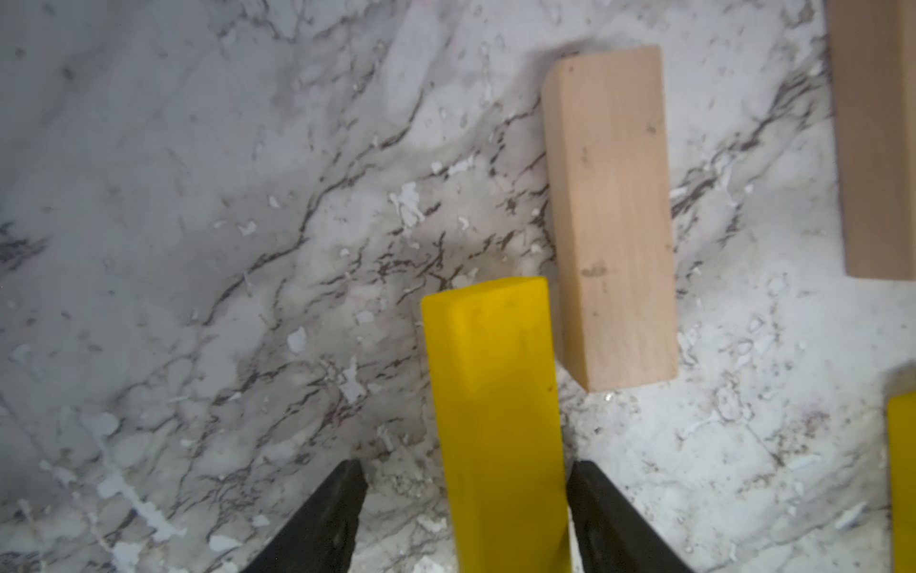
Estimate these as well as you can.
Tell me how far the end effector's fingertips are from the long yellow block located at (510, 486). 0.028 meters.
